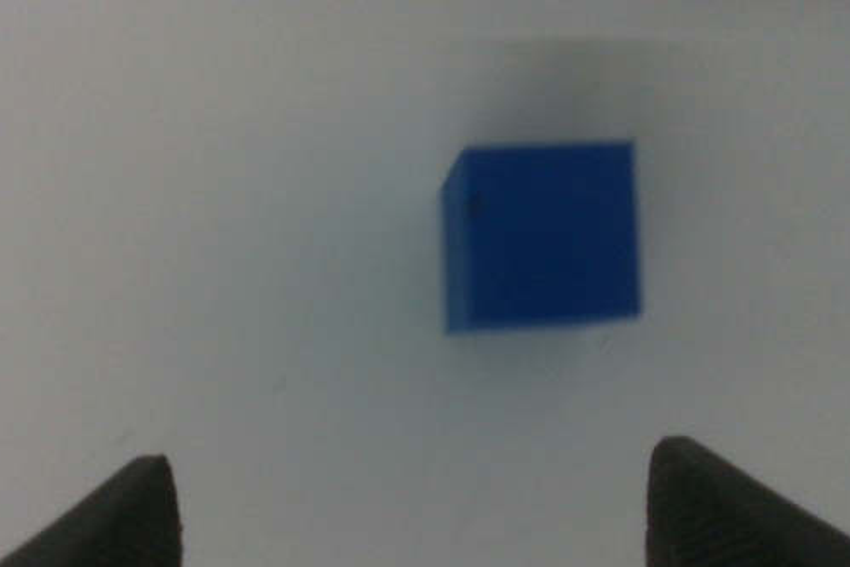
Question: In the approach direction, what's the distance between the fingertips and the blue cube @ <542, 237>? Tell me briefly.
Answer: The blue cube @ <542, 237> is 4.4in ahead.

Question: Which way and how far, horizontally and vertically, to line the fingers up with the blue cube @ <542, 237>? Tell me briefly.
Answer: The move is 1.5in right and 0.3in up.

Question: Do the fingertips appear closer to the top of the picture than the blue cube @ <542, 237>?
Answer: No.

